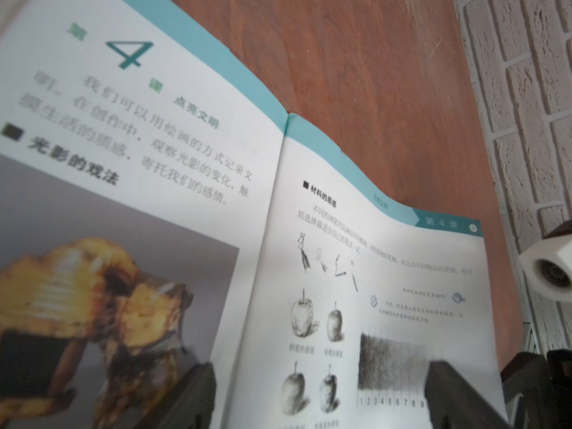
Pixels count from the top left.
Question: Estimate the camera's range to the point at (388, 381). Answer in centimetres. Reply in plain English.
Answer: Close to 16.8 centimetres.

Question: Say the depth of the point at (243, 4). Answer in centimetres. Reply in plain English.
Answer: I'd say 13.8 centimetres.

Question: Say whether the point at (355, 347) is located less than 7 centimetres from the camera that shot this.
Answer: nope

